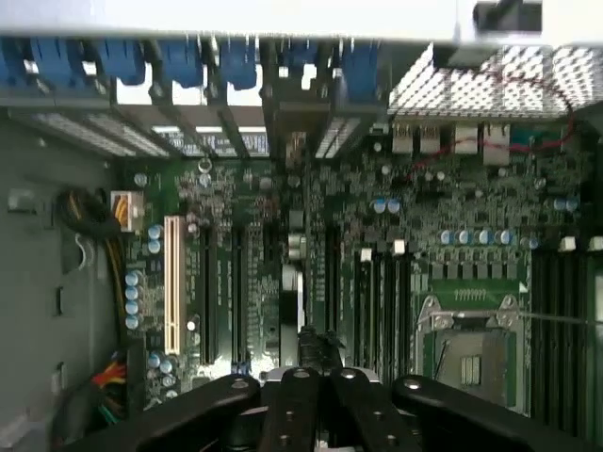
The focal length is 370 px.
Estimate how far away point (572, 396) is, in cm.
25.5
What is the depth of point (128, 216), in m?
0.22
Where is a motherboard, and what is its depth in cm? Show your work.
Location: (397, 247)
Edge pixels: (126, 260), (531, 268)
Span in pixels = √((531 - 126)² + (268 - 260)²) = 405 px
Physical span ≈ 27.3 cm
Depth = focal length × physical span / span in pixels = 370 × 27.3 / 405 = 24.9 cm
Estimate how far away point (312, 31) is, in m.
0.10
